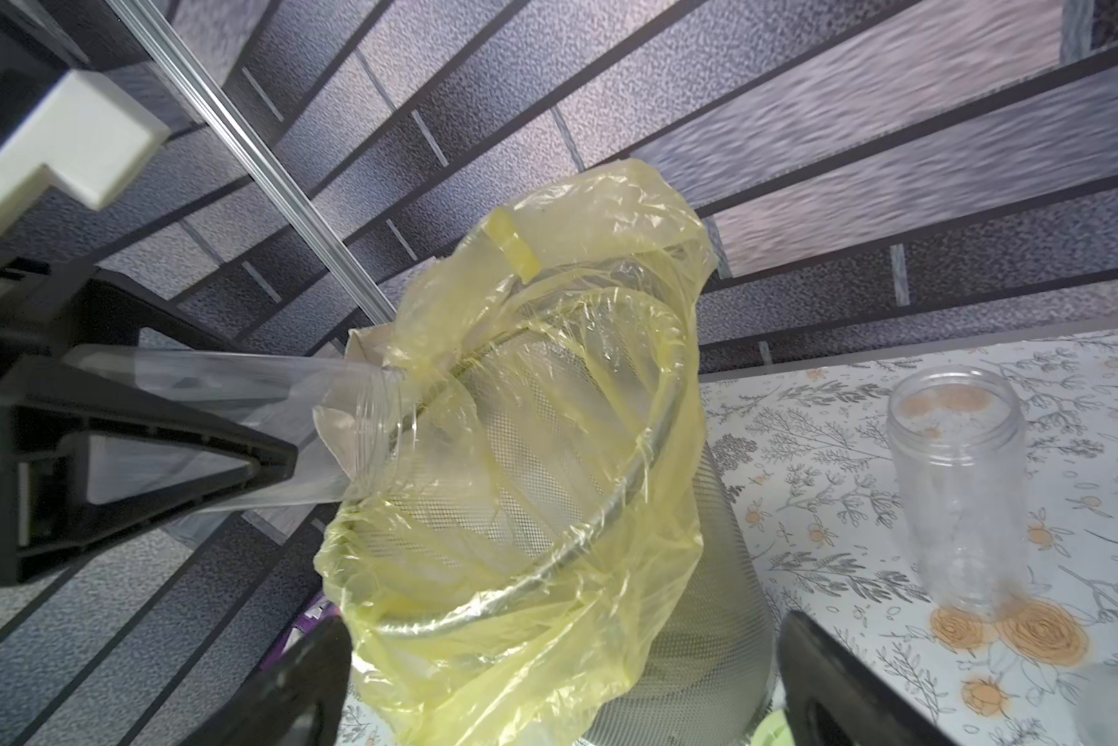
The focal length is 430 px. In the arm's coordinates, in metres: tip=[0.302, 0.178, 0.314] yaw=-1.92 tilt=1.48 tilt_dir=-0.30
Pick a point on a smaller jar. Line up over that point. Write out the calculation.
Smaller jar: pixel (953, 410)
Going straight down, the gripper lands: below the image
Error right in the image ≈ 0.163 m
Error up in the image ≈ 0.136 m
Image right, in the arm's axes = (cos(yaw), sin(yaw)) = (cos(-1.92), sin(-1.92)) = (-0.342, -0.940)
Image up, in the arm's axes = (-sin(yaw), cos(yaw)) = (0.940, -0.342)
Move = error right * image right + error up * image up = 0.163 * (-0.342, -0.940) + 0.136 * (0.940, -0.342) = (0.072, -0.200) m
Goal = tip + move = (0.302, 0.178) + (0.072, -0.200) = (0.374, -0.022) m
Length of the move = sqrt(0.072^2 + (-0.200)^2) = 0.213 m
Lined up before moving (within 0.02 m)? 0.213 >= 0.02, so no
